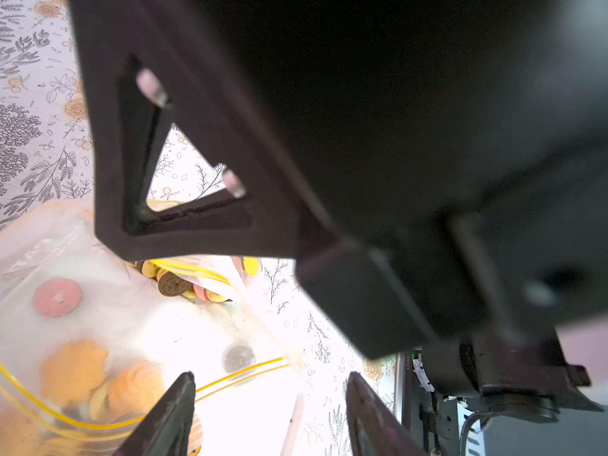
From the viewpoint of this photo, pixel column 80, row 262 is 21 cm away.
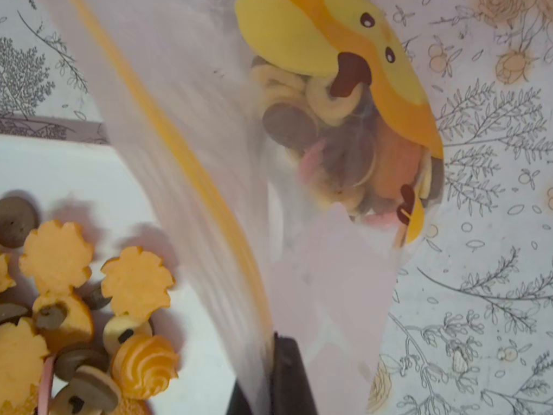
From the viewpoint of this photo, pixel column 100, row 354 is 23 cm away.
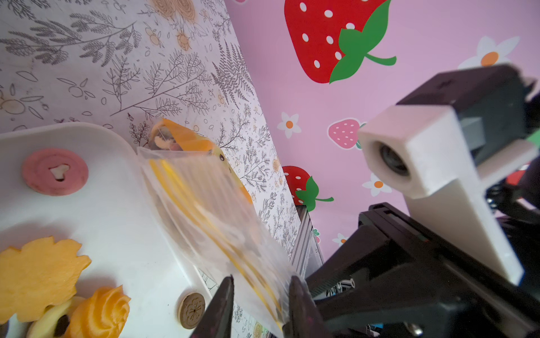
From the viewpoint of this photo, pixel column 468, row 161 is 7 cm away.
